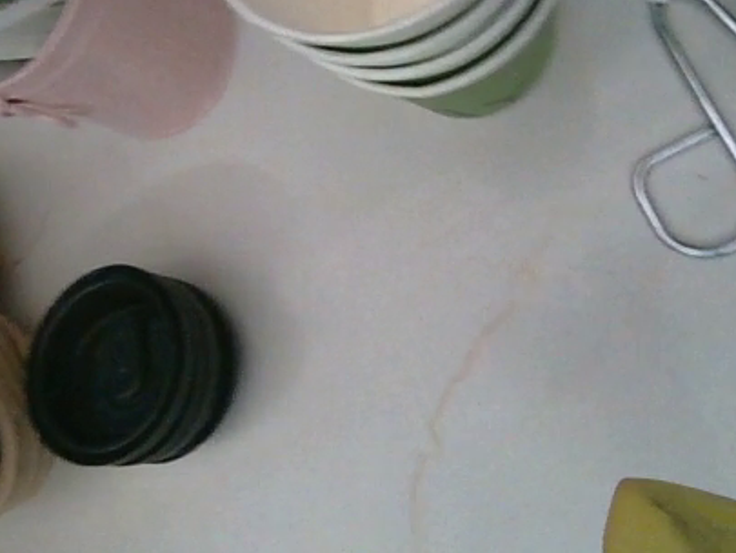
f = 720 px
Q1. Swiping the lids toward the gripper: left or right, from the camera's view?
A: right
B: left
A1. A: right

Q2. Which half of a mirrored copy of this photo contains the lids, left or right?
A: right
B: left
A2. A: right

